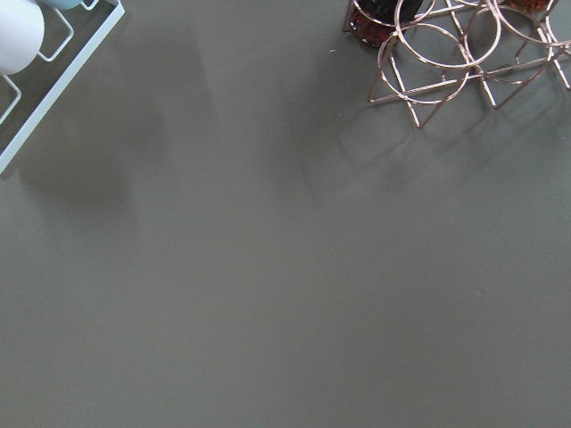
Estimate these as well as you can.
point (455, 327) depth from viewpoint = 39.7 cm
more remote of point (10, 368) and point (467, 171) = Point (467, 171)
lens-to-point (126, 401) distance = 37.3 cm
distance point (126, 401) to point (467, 171) = 40.1 cm
point (464, 197) depth estimate = 42.7 cm
closest to lens, point (466, 19) or point (193, 358) = Point (193, 358)
point-to-point distance point (10, 368)–point (464, 197) = 46.6 cm
